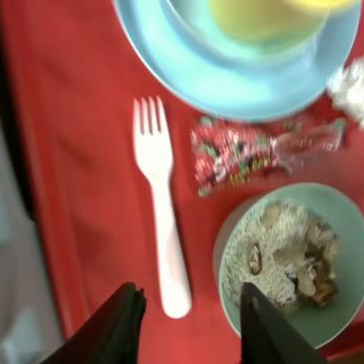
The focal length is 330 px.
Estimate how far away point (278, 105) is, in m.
0.245
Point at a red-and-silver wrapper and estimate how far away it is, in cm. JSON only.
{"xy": [267, 152], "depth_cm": 25.0}
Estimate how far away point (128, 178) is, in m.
0.231
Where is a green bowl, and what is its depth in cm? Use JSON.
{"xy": [353, 243], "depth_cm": 24.4}
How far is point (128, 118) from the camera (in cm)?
22.8
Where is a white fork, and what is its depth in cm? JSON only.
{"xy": [162, 203], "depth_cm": 23.4}
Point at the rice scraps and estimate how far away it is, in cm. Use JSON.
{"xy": [282, 257], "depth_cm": 24.8}
